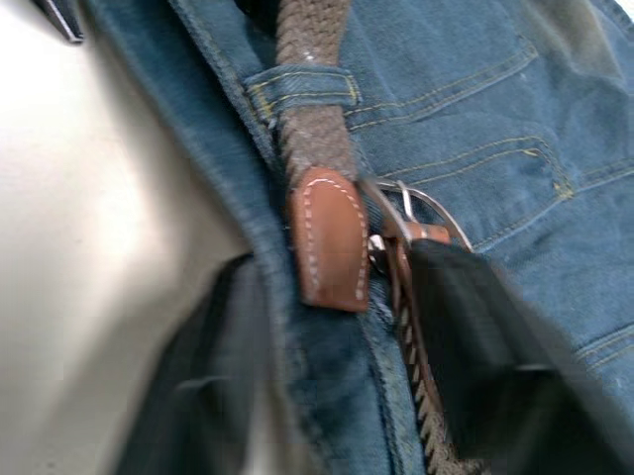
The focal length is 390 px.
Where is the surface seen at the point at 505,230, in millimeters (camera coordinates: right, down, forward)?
(85, -1, 177)

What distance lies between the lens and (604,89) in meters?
0.279

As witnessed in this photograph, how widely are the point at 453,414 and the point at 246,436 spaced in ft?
0.123

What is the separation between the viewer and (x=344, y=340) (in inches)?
4.00

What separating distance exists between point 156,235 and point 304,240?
1.86 inches

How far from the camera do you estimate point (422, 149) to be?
0.547 feet

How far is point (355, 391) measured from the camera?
98 mm

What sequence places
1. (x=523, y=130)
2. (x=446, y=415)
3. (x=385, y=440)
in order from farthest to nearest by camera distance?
(x=523, y=130) > (x=385, y=440) > (x=446, y=415)

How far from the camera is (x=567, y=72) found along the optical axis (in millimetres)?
275

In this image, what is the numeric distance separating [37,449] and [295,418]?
0.060 m

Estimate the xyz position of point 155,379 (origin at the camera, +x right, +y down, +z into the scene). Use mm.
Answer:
(-26, 24, 63)

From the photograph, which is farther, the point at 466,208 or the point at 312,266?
the point at 466,208

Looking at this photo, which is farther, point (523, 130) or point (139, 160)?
point (523, 130)

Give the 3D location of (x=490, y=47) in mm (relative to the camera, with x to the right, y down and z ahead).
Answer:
(107, -115, 242)

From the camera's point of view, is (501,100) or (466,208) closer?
(466,208)

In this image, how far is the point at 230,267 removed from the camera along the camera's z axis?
86mm

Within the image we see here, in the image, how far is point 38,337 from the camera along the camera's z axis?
95 mm

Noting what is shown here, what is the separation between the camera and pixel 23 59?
112 millimetres

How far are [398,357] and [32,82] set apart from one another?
0.128 metres

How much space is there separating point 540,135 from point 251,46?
0.180 metres

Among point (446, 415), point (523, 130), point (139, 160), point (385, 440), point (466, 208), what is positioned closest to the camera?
point (446, 415)

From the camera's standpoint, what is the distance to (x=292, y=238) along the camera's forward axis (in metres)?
0.099
